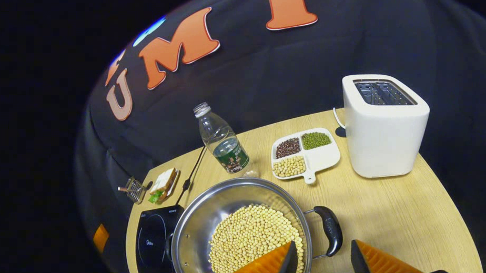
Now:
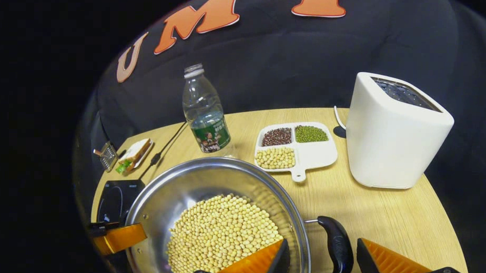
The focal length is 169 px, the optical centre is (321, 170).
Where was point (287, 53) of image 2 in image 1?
[276, 69]
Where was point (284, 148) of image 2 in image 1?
[295, 156]
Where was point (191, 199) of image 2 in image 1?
[224, 212]
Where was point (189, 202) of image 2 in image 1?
[223, 216]
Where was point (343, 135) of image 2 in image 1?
[344, 134]
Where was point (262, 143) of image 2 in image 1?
[276, 156]
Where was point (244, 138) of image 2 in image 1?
[260, 153]
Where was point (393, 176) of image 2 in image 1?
[388, 166]
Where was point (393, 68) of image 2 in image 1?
[379, 61]
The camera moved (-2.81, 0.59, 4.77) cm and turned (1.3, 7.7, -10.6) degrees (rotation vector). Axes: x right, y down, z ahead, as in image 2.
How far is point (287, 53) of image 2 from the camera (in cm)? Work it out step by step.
Same point in image 1: (276, 69)
Lens distortion: too large to triangulate
Depth by eye ≈ 34.7 cm
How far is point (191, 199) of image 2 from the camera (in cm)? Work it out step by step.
Same point in image 1: (224, 212)
Lens distortion: too large to triangulate
Depth by eye ≈ 18.5 cm
